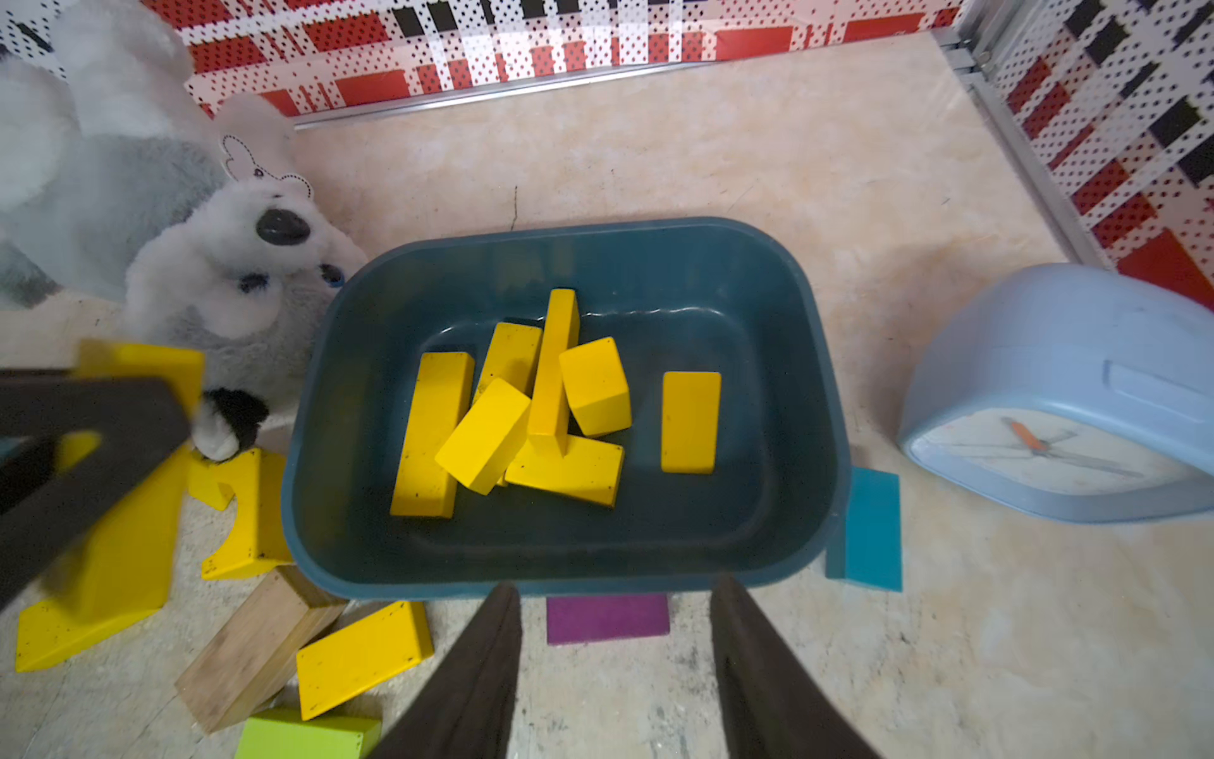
Quick check: width of the dark blue bin near (697, 293)? Use cm. A rough figure will do. approx. 16 centimeters
Along its longest axis, how long is the dark blue bin near (697, 293)? Use cm. A rough figure will do. approx. 24 centimeters
Is the breadth of the yellow brick near (689, 388) smaller than 1.7 centimeters? Reply YES or NO. NO
Depth comparison between the dark blue bin near (697, 293) and the yellow block near (381, 646): which is farther? the dark blue bin
What would a ruler say the yellow brick near (689, 388) is, lengthwise? Use cm. A rough figure will do. approx. 6 centimeters
Distance of the bare-wood block near (242, 668) from the lens? Use cm. A rough figure will do. approx. 19 centimeters
